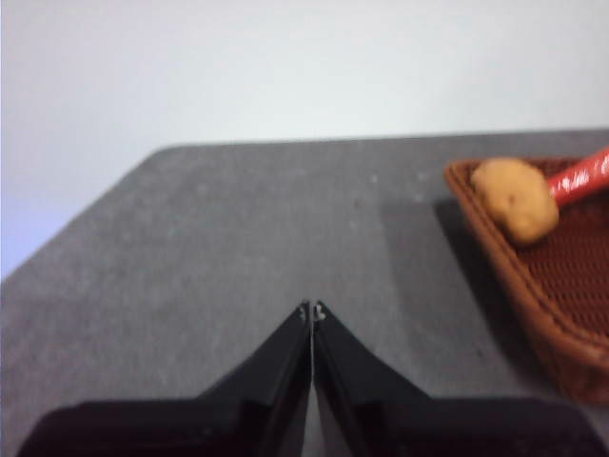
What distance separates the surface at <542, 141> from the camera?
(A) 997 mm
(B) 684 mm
(B)
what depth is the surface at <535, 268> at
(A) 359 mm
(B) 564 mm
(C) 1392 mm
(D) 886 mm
(A)
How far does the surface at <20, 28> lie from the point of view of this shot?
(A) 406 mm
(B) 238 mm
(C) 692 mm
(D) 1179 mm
(C)
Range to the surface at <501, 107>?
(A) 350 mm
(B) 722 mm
(B)
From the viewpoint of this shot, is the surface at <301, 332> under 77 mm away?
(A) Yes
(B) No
(B)
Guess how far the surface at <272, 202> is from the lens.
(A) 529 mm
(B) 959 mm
(A)
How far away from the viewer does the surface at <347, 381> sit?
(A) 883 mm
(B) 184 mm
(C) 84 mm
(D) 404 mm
(C)
